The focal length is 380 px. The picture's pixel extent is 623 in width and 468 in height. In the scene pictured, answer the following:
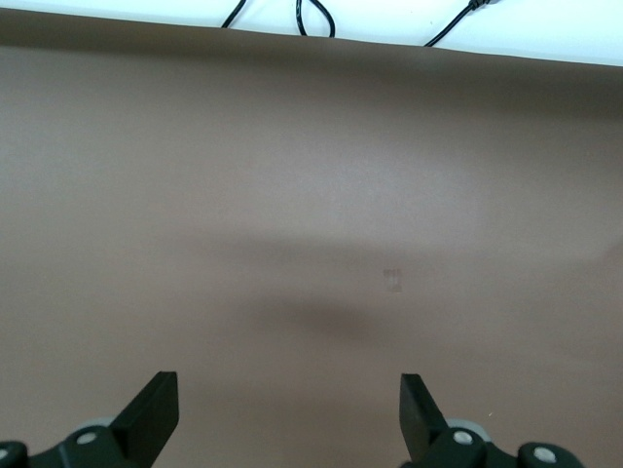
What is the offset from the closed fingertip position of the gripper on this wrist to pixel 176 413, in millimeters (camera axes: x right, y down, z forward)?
(-45, 8, -15)

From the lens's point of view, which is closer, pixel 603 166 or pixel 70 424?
pixel 603 166

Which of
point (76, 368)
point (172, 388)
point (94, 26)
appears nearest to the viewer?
point (172, 388)

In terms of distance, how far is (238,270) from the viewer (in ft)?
1.570

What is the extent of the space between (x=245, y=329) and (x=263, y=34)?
14.35 inches

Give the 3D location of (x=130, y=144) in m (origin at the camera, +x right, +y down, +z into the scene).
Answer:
(-0.234, -0.119, 0.477)

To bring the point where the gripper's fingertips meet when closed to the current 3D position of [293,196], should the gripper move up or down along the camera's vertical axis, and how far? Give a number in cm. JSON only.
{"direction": "up", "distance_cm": 11.4}

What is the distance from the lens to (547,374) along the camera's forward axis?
1.509 feet

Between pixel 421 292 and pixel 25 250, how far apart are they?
0.521 m

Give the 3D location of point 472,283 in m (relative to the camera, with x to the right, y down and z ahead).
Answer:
(0.193, 0.055, 0.459)

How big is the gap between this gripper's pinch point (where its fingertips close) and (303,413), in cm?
36.2

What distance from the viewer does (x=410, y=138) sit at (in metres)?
0.450

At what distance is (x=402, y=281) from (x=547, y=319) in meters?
0.181

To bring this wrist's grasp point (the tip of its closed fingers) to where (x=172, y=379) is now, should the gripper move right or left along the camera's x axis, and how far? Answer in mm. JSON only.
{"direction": "left", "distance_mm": 45}

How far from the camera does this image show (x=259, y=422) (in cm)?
49.2

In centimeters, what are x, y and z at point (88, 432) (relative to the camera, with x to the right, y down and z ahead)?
(-6.3, 5.4, 10.4)

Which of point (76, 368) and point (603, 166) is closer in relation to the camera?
point (603, 166)

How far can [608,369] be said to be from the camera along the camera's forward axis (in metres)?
0.453

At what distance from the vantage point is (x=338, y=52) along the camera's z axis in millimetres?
448

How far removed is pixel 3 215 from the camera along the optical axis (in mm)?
497

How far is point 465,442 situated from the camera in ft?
0.332

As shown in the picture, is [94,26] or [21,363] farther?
[21,363]

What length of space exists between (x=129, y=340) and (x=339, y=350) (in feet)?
0.909

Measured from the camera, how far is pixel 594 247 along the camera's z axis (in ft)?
1.456

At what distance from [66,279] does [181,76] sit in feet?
1.001

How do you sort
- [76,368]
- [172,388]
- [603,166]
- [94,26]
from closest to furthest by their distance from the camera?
[172,388]
[603,166]
[94,26]
[76,368]

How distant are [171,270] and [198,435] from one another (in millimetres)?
224
